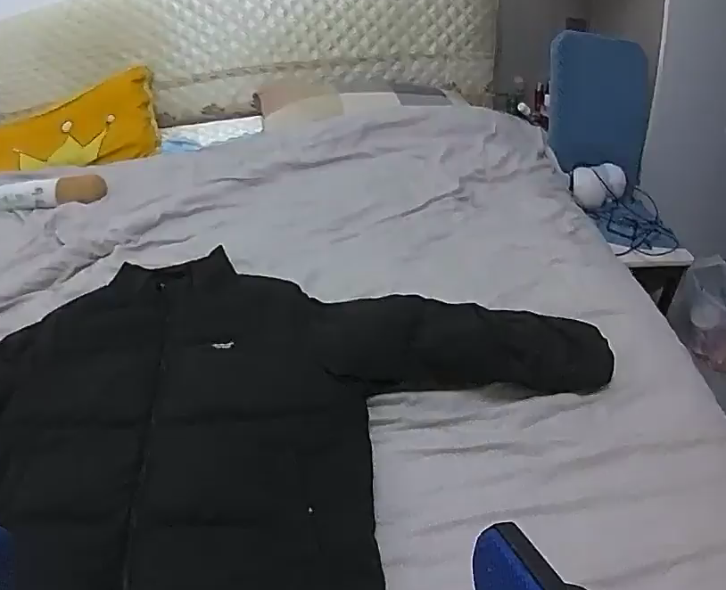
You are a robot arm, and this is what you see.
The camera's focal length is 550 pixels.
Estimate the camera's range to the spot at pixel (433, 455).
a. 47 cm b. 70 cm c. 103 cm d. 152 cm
b. 70 cm
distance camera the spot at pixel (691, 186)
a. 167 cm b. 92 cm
a. 167 cm
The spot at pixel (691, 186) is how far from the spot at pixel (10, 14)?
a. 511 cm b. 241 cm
b. 241 cm
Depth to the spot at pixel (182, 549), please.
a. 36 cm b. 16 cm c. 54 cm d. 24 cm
c. 54 cm
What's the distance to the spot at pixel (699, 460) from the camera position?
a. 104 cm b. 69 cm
b. 69 cm
